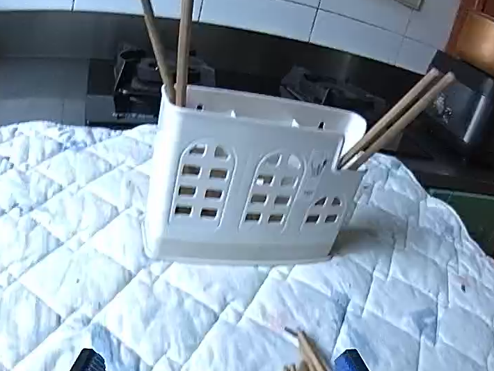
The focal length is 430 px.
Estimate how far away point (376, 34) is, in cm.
114.6
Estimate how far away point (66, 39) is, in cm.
93.2
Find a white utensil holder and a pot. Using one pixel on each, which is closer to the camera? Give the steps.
White utensil holder: pixel (247, 184), depth: about 35.2 cm
Pot: pixel (490, 45), depth: about 82.8 cm
Compare the depths: 35.2 < 82.8
Closer to the camera: white utensil holder
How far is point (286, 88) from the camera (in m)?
1.03
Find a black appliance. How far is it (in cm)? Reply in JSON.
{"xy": [483, 118], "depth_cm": 87.3}
